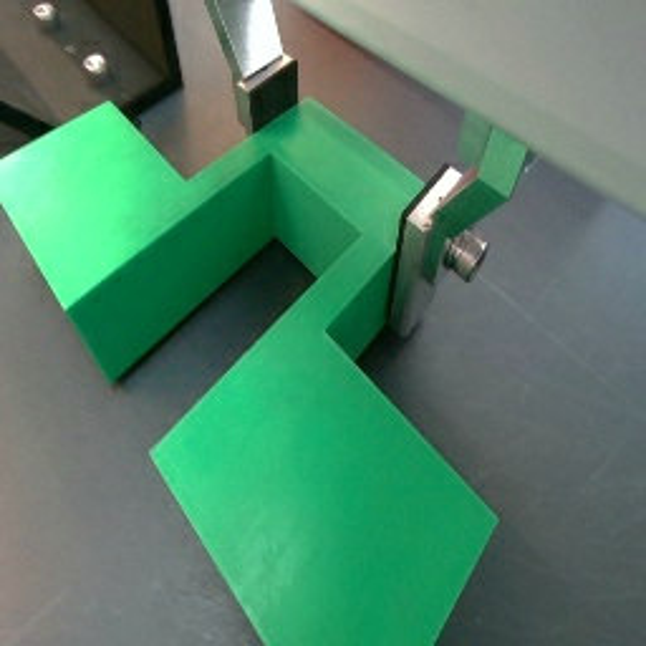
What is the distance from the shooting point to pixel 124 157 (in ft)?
0.460

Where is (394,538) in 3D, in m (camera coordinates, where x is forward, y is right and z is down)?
(0.084, 0.017, 0.035)

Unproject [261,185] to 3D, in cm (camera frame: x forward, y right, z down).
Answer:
(14.8, -2.1, -3.9)

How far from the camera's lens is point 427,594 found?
7.9 centimetres

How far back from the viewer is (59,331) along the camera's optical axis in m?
0.138

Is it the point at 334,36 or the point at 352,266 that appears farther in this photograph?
the point at 334,36

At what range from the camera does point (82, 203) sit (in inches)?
5.08

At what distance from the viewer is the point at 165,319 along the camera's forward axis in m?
0.136

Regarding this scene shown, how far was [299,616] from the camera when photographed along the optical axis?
0.077 m

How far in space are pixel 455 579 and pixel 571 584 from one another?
5.4 centimetres

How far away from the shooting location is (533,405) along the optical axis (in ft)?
0.433

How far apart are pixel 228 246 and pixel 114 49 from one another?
0.391 ft

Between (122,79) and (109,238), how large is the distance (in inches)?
4.00

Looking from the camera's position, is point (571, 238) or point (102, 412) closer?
point (102, 412)

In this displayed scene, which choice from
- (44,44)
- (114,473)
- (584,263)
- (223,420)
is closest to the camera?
(223,420)

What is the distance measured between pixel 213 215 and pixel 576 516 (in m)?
0.136

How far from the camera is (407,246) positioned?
11.6cm

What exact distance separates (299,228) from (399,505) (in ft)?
0.301

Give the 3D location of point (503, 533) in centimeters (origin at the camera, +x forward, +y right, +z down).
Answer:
(11.5, 5.5, 4.6)

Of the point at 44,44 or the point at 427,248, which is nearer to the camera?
the point at 427,248

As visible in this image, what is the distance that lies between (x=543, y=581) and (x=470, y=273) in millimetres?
68

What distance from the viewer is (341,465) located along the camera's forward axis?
0.297 feet

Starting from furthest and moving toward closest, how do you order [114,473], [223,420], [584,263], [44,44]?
[44,44] > [584,263] > [114,473] > [223,420]
